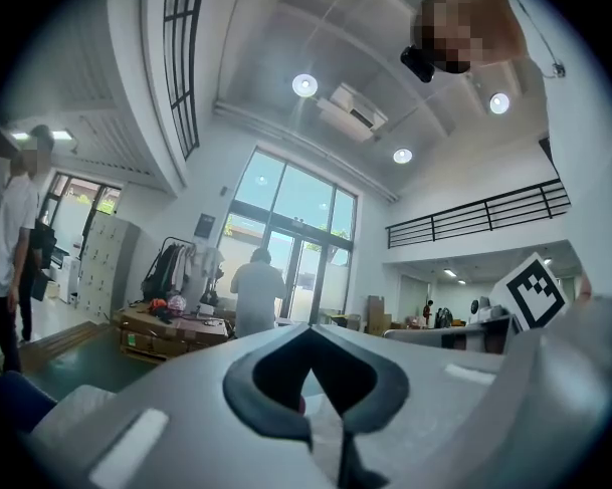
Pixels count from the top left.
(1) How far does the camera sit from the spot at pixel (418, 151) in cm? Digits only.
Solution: 387
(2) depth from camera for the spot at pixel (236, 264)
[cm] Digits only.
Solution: 302
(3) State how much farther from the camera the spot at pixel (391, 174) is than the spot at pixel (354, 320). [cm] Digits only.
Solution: 184
